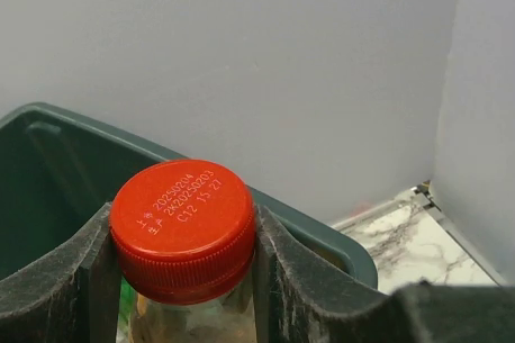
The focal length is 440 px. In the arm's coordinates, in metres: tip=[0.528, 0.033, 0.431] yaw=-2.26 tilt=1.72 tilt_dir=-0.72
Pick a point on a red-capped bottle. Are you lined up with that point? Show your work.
Red-capped bottle: pixel (182, 211)
Spot straight below the gripper: (193, 216)
Error right in the picture: about 0.004 m
Error up in the picture: about -0.020 m
Picture right, in the arm's axes = (cos(yaw), sin(yaw)) = (cos(-2.26), sin(-2.26)) = (-0.636, -0.772)
Picture up, in the arm's axes = (-sin(yaw), cos(yaw)) = (0.772, -0.636)
Move = error right * picture right + error up * picture up = 0.004 * (-0.636, -0.772) + (-0.020) * (0.772, -0.636) = (-0.018, 0.010) m
New position = tip + move = (0.528, 0.033) + (-0.018, 0.010) = (0.510, 0.043) m
Length of the move = sqrt((-0.018)^2 + 0.010^2) = 0.021 m
Lined up (within 0.02 m)? 0.021 >= 0.02, so no
